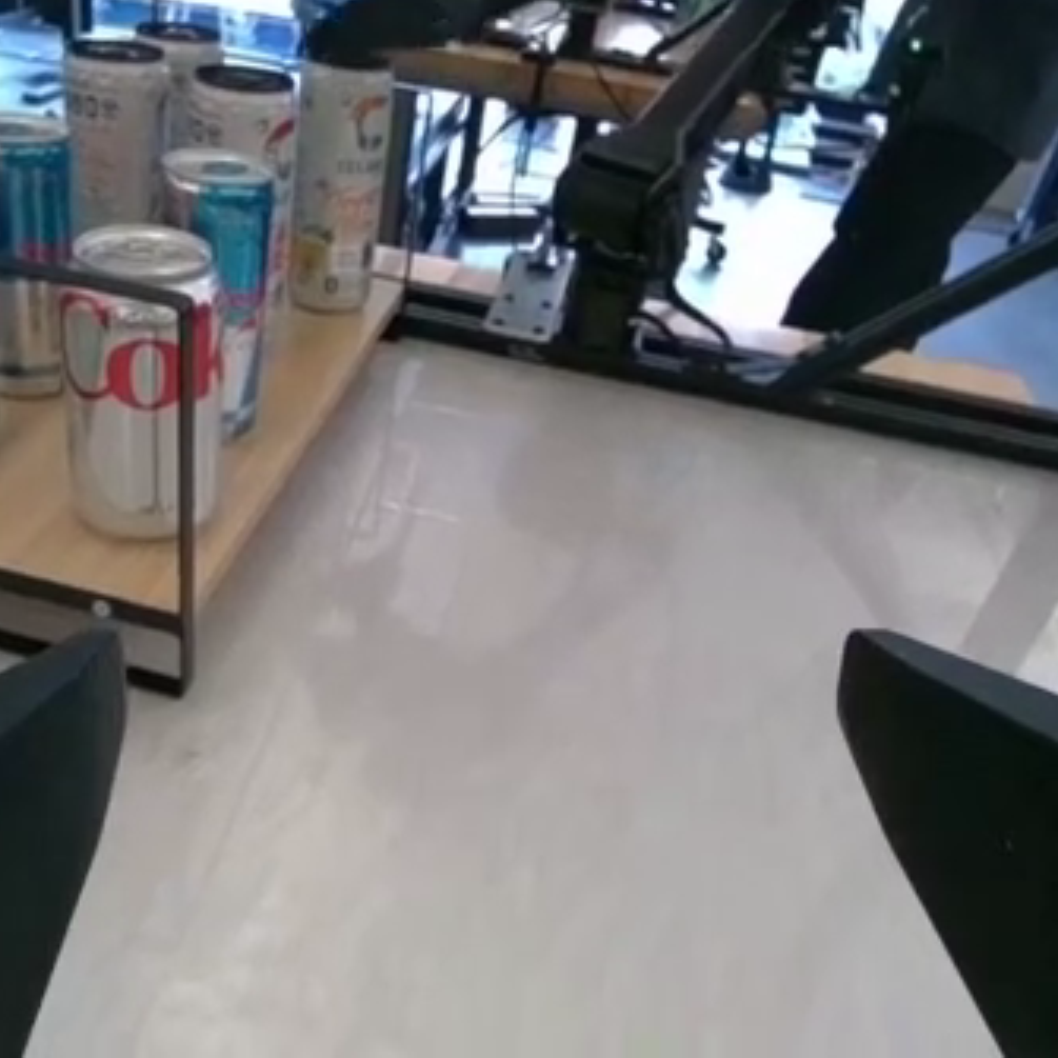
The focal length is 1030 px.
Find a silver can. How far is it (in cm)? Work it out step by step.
Position in the image: (342, 105)
Endpoints: (329, 312), (348, 66)
Span in the image = sqrt((348 - 329)**2 + (312 - 66)**2) = 247 px
Actual span ~ 15.1 cm
Depth = focal length * actual span / span in the image = 1030 * 15.1 / 247 = 63.0 cm
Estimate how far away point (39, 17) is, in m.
3.767
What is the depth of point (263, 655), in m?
0.467
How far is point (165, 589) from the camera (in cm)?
41.9
